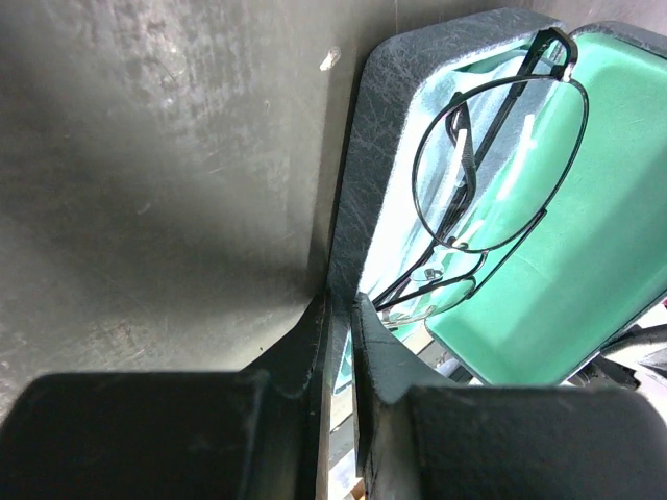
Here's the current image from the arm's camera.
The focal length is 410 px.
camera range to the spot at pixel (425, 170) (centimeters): 12.1
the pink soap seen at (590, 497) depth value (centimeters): Can't see any pink soap.
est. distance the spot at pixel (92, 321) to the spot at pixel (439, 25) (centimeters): 9.9
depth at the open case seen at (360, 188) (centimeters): 10.6
